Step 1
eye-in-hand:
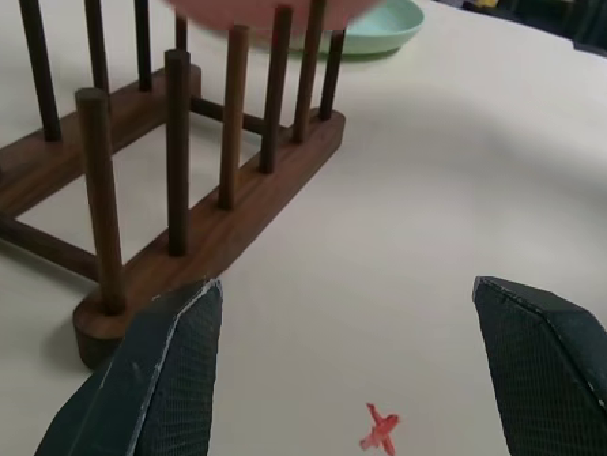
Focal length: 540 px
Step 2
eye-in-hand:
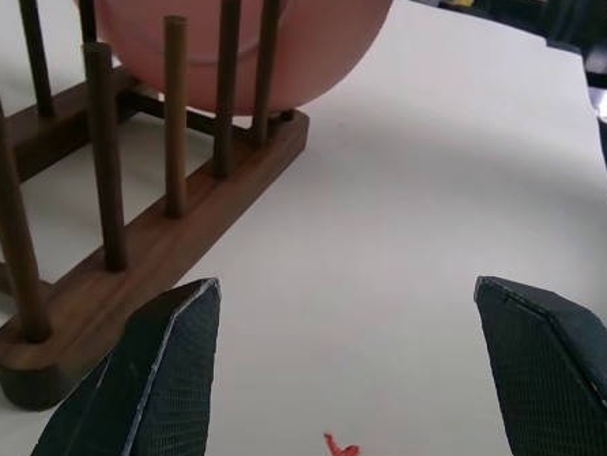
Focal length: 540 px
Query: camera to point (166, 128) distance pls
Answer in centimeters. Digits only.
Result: 19.5
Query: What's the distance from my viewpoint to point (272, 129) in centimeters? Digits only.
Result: 29.4
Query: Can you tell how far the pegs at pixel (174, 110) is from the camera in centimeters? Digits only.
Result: 19.1
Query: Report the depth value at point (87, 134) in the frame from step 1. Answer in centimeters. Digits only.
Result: 13.9
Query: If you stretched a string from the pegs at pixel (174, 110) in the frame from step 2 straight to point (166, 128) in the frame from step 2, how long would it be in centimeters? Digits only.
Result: 0.8
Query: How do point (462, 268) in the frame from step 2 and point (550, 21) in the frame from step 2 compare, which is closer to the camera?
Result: point (462, 268) in the frame from step 2
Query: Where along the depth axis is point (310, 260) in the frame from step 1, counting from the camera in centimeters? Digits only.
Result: 24.6
